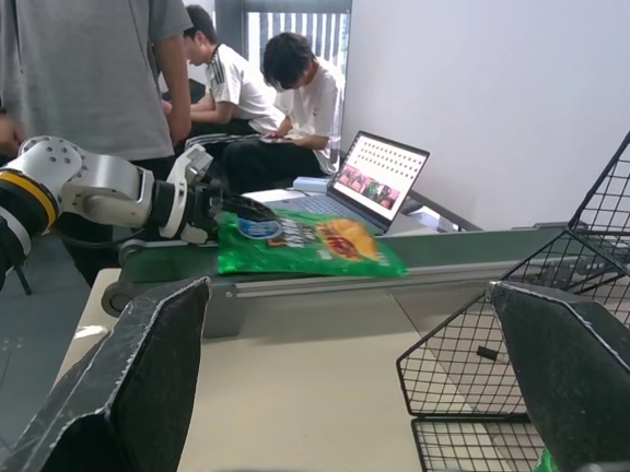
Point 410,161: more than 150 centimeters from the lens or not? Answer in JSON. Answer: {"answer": false}
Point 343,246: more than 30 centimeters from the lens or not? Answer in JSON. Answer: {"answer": true}
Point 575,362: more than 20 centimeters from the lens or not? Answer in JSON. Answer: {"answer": false}
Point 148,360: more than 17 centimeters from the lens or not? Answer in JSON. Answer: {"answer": false}
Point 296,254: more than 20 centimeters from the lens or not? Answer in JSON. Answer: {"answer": true}
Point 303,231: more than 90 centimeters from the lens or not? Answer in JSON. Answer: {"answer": false}
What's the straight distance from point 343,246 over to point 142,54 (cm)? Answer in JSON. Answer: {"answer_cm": 74.7}
